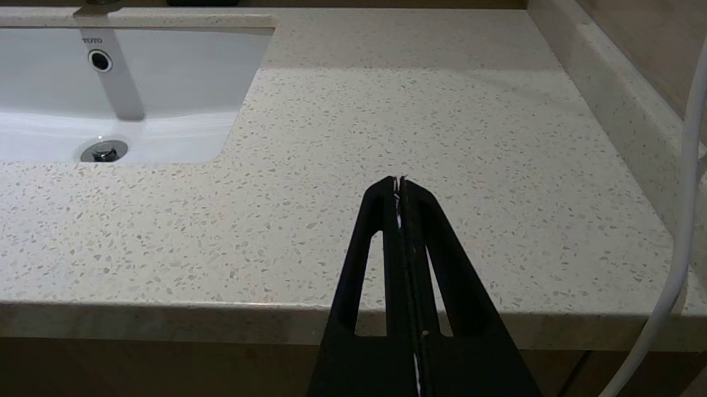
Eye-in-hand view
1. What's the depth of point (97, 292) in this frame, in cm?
Roughly 23.4 cm.
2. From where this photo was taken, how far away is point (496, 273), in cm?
Roughly 23.4 cm.
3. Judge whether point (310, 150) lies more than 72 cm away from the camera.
No.
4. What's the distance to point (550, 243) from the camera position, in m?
Roughly 0.249 m.
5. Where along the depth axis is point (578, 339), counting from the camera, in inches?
Roughly 9.1 in.
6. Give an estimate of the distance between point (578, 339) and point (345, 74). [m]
Roughly 0.284 m.
